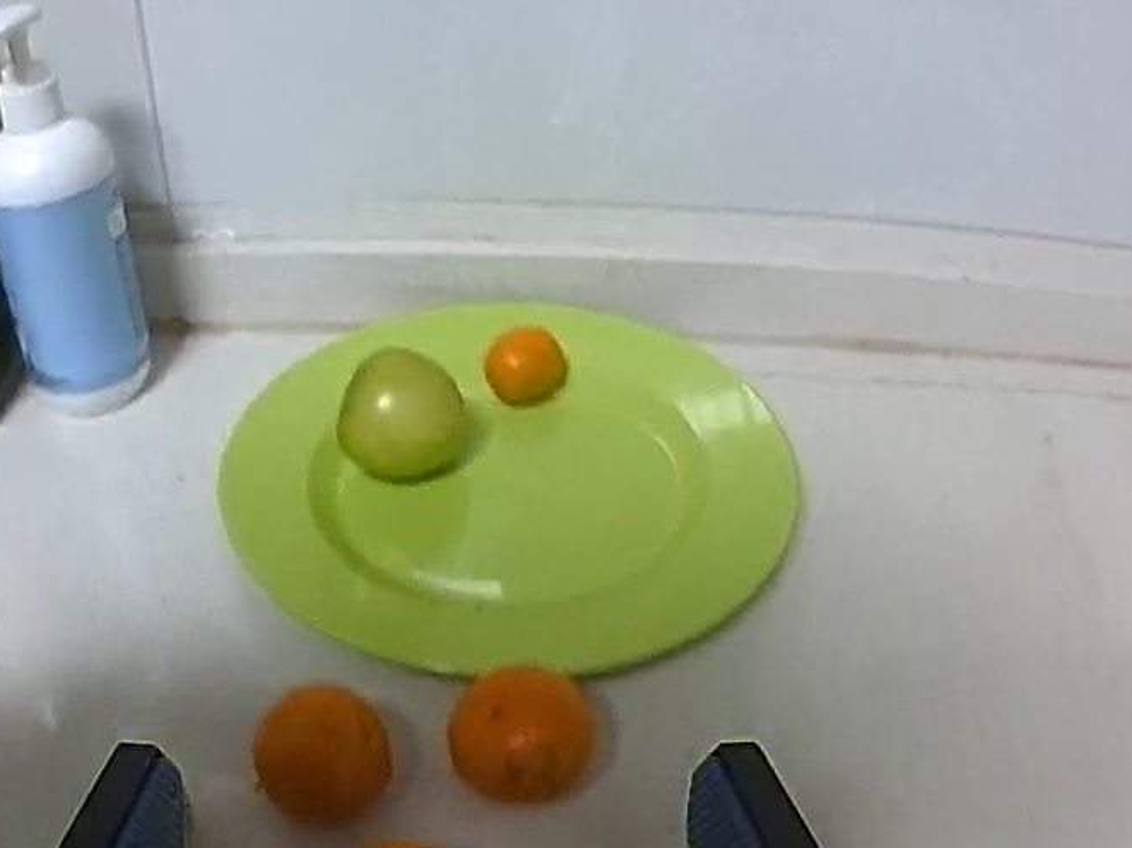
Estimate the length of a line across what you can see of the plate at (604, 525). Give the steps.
Actual size ≈ 21.9 cm
Endpoints: (219, 489), (797, 489)
Size in the image = 797 − 219 = 578 px
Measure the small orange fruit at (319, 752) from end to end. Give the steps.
Actual size ≈ 4.0 cm
Endpoints: (272, 705), (371, 804)
Size in the image = √((371 − 272)² + (804 − 705)²) = 140 px
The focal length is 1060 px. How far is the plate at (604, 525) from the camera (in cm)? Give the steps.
Distance from the camera = focal length × actual size ÷ size in the image = 1060 × 21.9 ÷ 578 = 40.2 cm
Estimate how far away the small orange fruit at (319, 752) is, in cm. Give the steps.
Distance from the camera = focal length × actual size ÷ size in the image = 1060 × 4.0 ÷ 140 = 30.3 cm
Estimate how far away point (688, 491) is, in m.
0.399
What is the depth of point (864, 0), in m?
0.398
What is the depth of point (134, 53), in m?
0.451
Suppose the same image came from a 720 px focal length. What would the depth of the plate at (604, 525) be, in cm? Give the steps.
Distance from the camera = focal length × actual size ÷ size in the image = 720 × 21.9 ÷ 578 = 27.3 cm
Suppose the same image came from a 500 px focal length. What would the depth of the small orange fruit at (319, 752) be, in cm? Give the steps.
Distance from the camera = focal length × actual size ÷ size in the image = 500 × 4.0 ÷ 140 = 14.3 cm
